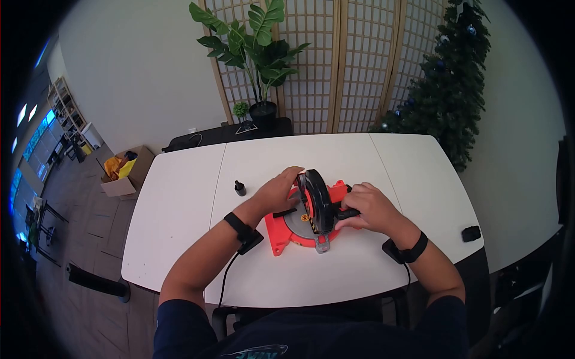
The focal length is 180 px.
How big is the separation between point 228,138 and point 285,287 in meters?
1.018

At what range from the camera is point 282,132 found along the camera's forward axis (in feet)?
4.370

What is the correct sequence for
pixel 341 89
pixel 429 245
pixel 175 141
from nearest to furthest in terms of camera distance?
1. pixel 429 245
2. pixel 341 89
3. pixel 175 141

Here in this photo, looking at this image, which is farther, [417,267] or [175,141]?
[175,141]

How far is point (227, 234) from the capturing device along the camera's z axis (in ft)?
1.074

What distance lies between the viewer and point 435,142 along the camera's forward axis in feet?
2.229

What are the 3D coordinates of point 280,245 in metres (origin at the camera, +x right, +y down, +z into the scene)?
(-0.028, 0.158, 0.445)

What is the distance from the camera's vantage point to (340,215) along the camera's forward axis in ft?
1.087

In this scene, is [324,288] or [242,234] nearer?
[242,234]

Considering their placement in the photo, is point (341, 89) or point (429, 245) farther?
point (341, 89)

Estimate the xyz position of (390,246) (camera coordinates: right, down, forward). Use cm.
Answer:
(21.9, 14.2, 34.5)

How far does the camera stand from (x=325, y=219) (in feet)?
1.114

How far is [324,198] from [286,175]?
139mm

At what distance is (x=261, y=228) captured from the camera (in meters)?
0.480

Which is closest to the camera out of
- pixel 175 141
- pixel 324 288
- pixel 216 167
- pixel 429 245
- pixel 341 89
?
pixel 429 245

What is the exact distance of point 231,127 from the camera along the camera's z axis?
1.313 metres

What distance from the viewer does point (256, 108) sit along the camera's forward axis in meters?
1.122

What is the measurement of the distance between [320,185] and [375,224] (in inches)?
5.10

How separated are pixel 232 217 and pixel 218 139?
37.83 inches

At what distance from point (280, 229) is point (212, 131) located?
1.155 m

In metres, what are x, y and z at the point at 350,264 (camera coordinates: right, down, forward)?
(0.158, 0.218, 0.437)

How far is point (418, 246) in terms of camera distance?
281 millimetres

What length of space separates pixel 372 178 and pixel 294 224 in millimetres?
331
